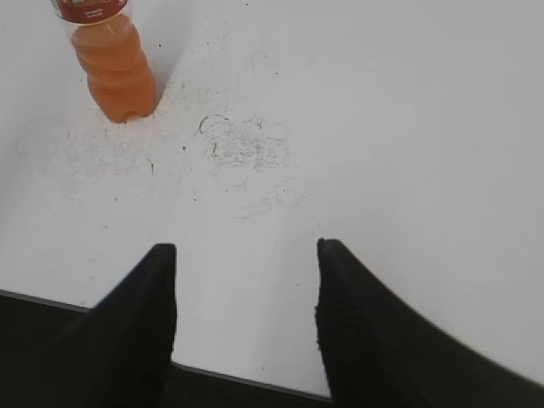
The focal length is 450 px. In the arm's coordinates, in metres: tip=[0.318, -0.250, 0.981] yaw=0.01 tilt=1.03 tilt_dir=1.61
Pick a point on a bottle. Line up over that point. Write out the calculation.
Bottle: at (95, 7)
Going straight down, the gripper lands at: (263, 406)
Error right in the image ≈ -0.105 m
Error up in the image ≈ 0.233 m
Image right, in the arm's axes = (cos(yaw), sin(yaw)) = (cos(0.01), sin(0.01)) = (1.000, 0.010)
Image up, in the arm's axes = (-sin(yaw), cos(yaw)) = (-0.010, 1.000)
Move = error right * image right + error up * image up = -0.105 * (1.000, 0.010) + 0.233 * (-0.010, 1.000) = (-0.107, 0.232) m
Target = tip + move = (0.318, -0.250) + (-0.107, 0.232) = (0.211, -0.018) m
Distance to move = sqrt((-0.107)^2 + 0.232^2) = 0.255 m
Already lined up (within 0.02 m)? 0.255 >= 0.02, so no
